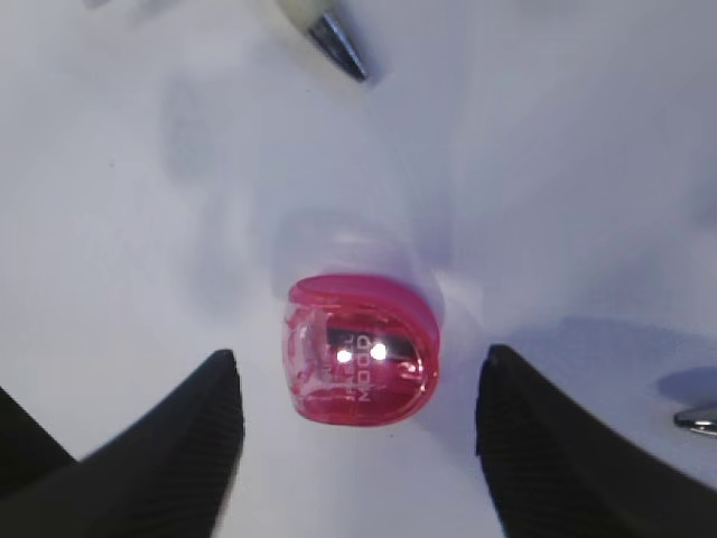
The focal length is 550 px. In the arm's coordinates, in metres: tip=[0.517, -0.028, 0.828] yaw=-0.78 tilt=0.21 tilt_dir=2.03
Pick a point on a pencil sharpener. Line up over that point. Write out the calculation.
Pencil sharpener: pixel (361, 363)
Going straight down, the gripper lands at: (366, 328)
Gap right in the picture ≈ -0.001 m
Gap up in the picture ≈ -0.009 m
Picture right, in the arm's axes = (cos(yaw), sin(yaw)) = (cos(-0.78), sin(-0.78)) = (0.711, -0.703)
Picture up, in the arm's axes = (-sin(yaw), cos(yaw)) = (0.703, 0.711)
Move = gap right * picture right + gap up * picture up = -0.001 * (0.711, -0.703) + (-0.009) * (0.703, 0.711) = (-0.007, -0.006) m
Goal = tip + move = (0.517, -0.028) + (-0.007, -0.006) = (0.510, -0.034) m
Distance to move = sqrt((-0.007)^2 + (-0.006)^2) = 0.009 m
Already lined up (within 0.02 m)? 0.009 < 0.02, so yes
